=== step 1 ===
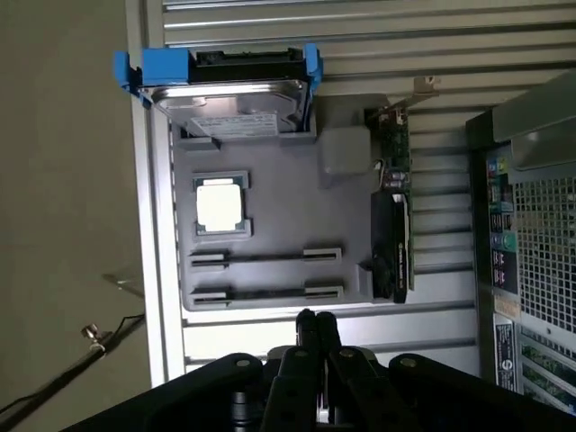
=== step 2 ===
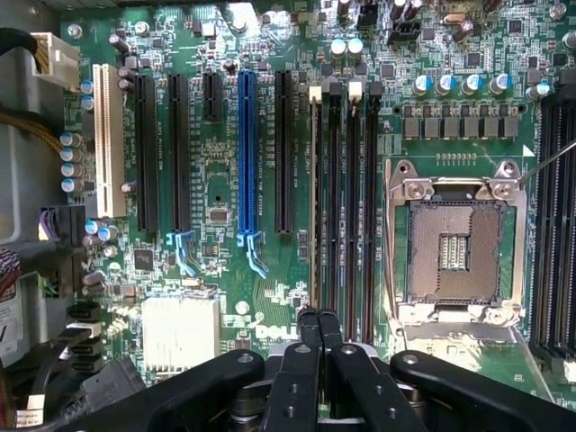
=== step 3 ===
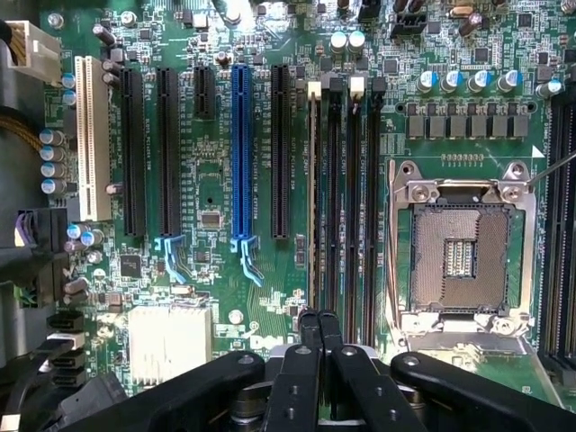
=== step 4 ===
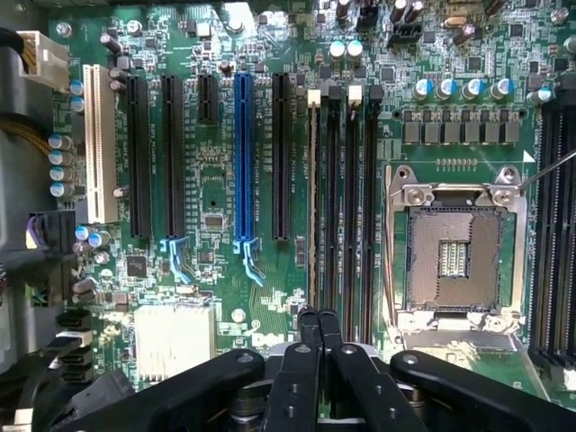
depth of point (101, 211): 0.195 m
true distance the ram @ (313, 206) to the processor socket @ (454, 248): 0.082 m
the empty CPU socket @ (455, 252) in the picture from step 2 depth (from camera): 0.199 m
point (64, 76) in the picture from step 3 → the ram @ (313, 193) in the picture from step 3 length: 0.148 m
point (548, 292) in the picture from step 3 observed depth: 0.184 m
